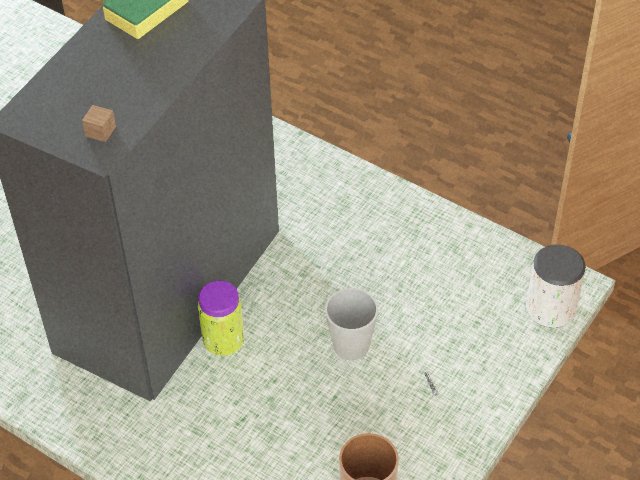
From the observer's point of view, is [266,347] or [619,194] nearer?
[266,347]

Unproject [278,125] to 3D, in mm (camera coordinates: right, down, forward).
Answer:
(-69, -190, 2276)

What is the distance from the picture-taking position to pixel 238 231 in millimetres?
1983

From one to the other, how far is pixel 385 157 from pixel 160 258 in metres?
1.525

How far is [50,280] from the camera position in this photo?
1.826 metres

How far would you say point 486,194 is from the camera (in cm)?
316.7

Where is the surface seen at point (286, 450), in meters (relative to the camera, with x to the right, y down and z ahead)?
(-0.046, 0.289, 1.886)

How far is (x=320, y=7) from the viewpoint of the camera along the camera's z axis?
3.583 m

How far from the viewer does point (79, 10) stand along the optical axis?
141.32 inches

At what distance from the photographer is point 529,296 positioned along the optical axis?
1.995 metres

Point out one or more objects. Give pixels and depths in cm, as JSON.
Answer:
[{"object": "cube", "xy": [99, 123], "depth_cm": 158.7}, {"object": "jar", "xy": [221, 318], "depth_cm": 191.4}]

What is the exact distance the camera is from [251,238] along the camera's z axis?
6.688ft

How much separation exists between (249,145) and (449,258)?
38.7cm

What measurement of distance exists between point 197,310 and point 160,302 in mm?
132

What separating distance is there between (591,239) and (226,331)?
1213 mm

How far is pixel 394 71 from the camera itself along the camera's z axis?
134.96 inches

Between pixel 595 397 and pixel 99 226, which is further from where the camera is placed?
pixel 595 397
